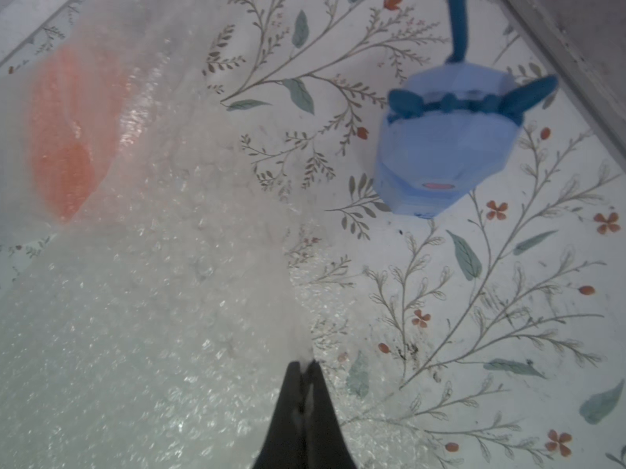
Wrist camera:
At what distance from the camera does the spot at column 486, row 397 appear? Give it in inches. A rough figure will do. 7 inches
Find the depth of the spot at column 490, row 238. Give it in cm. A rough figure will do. 19 centimeters
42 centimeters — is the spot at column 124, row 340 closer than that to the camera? Yes
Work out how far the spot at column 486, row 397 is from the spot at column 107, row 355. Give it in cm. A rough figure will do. 31 centimeters
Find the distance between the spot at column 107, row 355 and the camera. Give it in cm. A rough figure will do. 23 centimeters
